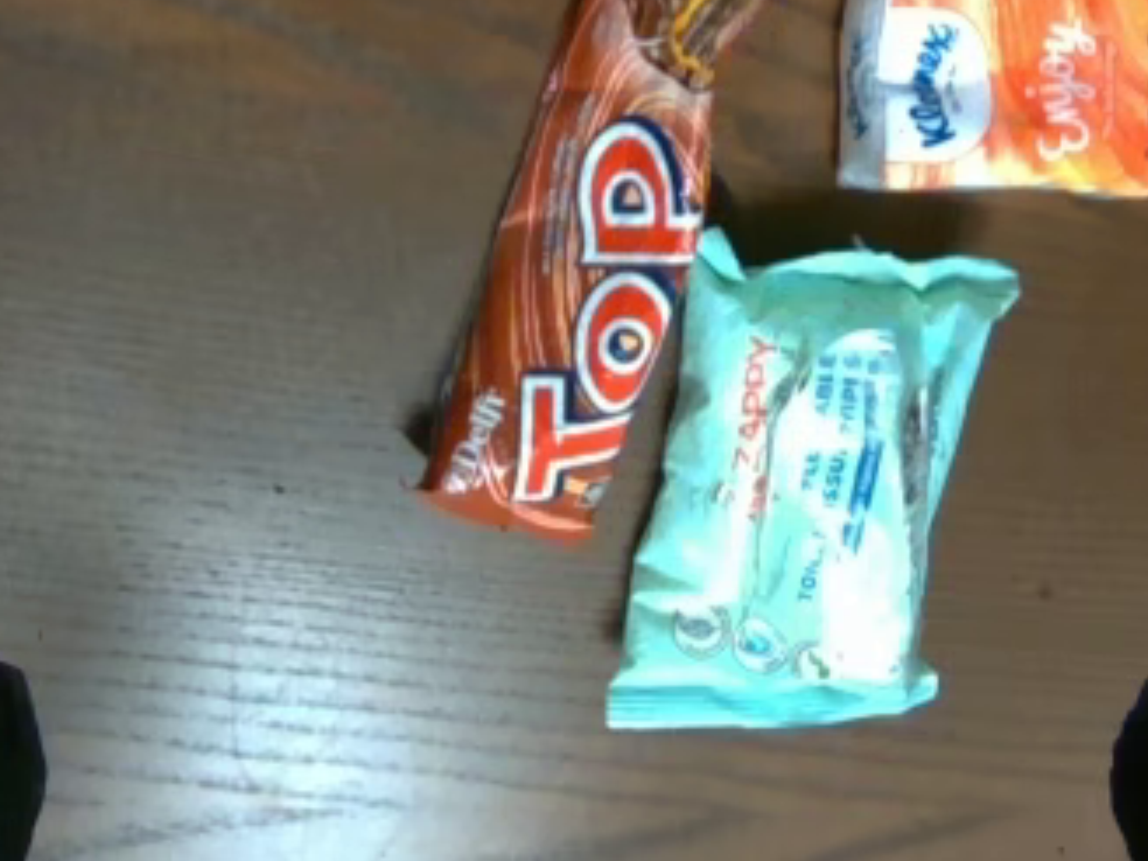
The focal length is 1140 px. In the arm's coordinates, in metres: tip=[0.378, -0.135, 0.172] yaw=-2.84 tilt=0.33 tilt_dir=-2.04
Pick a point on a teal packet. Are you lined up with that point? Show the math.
Teal packet: pixel (831, 341)
Spot straight below the gripper: (386, 309)
Gap right in the image ~ 0.096 m
Gap up in the image ~ -0.004 m
Image right, in the arm's axes = (cos(yaw), sin(yaw)) = (cos(-2.84), sin(-2.84)) = (-0.955, -0.297)
Image up, in the arm's axes = (-sin(yaw), cos(yaw)) = (0.297, -0.955)
Move = gap right * image right + gap up * image up = 0.096 * (-0.955, -0.297) + (-0.004) * (0.297, -0.955) = (-0.093, -0.025) m
New position = tip + move = (0.378, -0.135) + (-0.093, -0.025) = (0.285, -0.160) m
Distance to move = sqrt((-0.093)**2 + (-0.025)**2) = 0.096 m
Lined up (within 0.02 m)? 0.096 >= 0.02, so no
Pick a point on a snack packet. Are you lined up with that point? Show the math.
Snack packet: pixel (1009, 54)
Spot straight below the gripper: (386, 309)
Gap right in the image ~ 0.133 m
Gap up in the image ~ 0.060 m
Image right, in the arm's axes = (cos(yaw), sin(yaw)) = (cos(-2.84), sin(-2.84)) = (-0.955, -0.297)
Image up, in the arm's axes = (-sin(yaw), cos(yaw)) = (0.297, -0.955)
Move = gap right * image right + gap up * image up = 0.133 * (-0.955, -0.297) + 0.060 * (0.297, -0.955) = (-0.109, -0.097) m
New position = tip + move = (0.378, -0.135) + (-0.109, -0.097) = (0.269, -0.232) m
Distance to move = sqrt((-0.109)**2 + (-0.097)**2) = 0.146 m
Lined up (within 0.02 m)? 0.146 >= 0.02, so no
